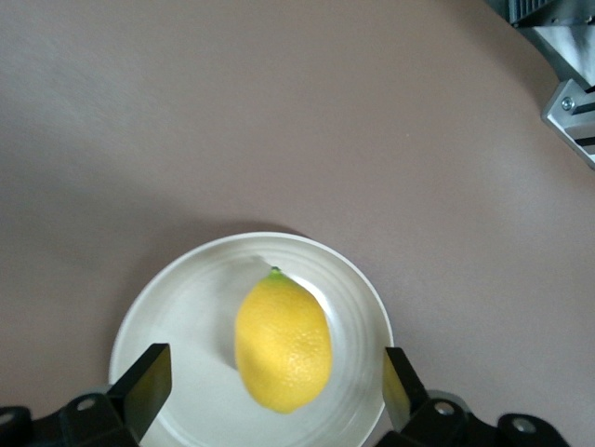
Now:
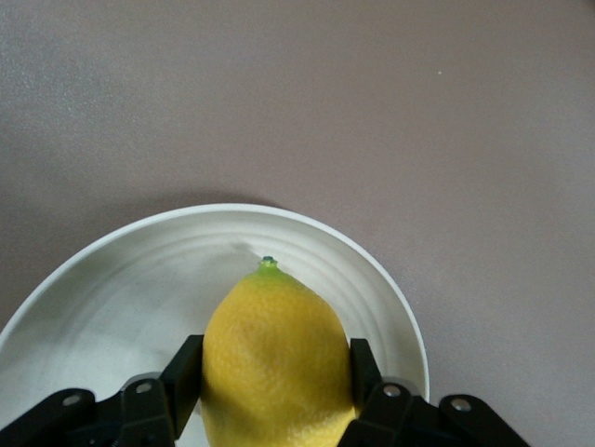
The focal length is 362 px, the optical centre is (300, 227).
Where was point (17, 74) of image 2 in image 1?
[132, 149]
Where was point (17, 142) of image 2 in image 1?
[130, 190]
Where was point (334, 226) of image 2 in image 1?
[331, 243]
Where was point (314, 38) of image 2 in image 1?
[318, 116]
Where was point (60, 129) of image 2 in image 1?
[156, 182]
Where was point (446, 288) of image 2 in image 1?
[412, 286]
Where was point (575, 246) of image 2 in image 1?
[512, 257]
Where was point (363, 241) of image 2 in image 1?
[352, 253]
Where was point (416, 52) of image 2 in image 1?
[390, 121]
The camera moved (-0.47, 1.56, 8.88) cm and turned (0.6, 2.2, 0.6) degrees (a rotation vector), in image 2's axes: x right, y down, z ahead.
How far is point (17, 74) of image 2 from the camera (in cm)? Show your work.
Same point in image 1: (132, 149)
Lens distortion: small
Without the rotation = (132, 149) rotated by (-0.6, -2.2, -0.6) degrees = (114, 153)
Parallax in x = 114 - 17 = 97 px
Pixels from centre = 114 - 300 = -186 px
Depth = (focal length · move right - pixels from centre · move ahead) / parallax = (362 · (-0.47) - (-186) · 8.88) / 97 = (-170.14 - (-1651.68)) / 97 = 1481.54 / 97 = 15.3 cm
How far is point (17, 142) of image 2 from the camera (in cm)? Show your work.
Same point in image 1: (130, 190)
Lens distortion: small
Without the rotation = (130, 190) rotated by (-0.6, -2.2, -0.6) degrees = (113, 195)
Parallax in x = 113 - 17 = 96 px
Pixels from centre = 113 - 300 = -187 px
Depth = (focal length · move right - pixels from centre · move ahead) / parallax = (362 · (-0.47) - (-187) · 8.88) / 96 = (-170.14 - (-1660.56)) / 96 = 1490.42 / 96 = 15.5 cm
